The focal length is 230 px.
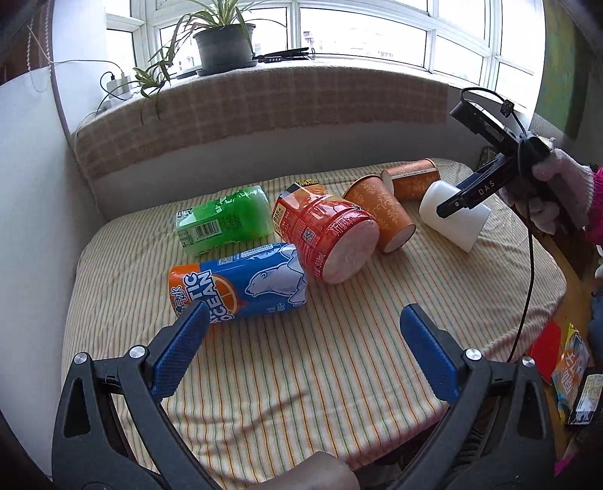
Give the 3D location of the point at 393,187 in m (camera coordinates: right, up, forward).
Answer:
(0.134, 0.077, 0.318)

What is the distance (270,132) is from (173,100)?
0.683ft

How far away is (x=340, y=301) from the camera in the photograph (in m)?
0.24

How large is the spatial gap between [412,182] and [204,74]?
1.564ft

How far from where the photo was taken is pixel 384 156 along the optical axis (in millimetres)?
543

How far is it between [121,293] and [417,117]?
705 millimetres

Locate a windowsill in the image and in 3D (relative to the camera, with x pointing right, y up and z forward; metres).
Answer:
(263, 71), at (-0.072, 0.310, 0.345)

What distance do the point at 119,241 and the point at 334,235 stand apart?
35.5 centimetres

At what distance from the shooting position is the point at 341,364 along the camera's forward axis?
7.43 inches

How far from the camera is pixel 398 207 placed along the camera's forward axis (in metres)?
0.26

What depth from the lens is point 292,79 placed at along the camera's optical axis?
1.205 feet

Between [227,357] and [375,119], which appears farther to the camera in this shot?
[375,119]

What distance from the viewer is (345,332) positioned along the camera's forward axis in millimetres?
212

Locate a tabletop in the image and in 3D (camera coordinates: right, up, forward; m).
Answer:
(301, 357), at (-0.001, -0.109, 0.194)

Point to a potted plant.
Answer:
[224, 41]

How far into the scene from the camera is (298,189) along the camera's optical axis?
0.24m

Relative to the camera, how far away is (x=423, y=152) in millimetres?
562

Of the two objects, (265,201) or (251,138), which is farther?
(251,138)

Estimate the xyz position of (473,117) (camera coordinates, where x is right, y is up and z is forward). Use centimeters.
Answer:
(18.1, 13.0, 17.2)

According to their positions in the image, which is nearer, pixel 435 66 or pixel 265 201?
pixel 265 201
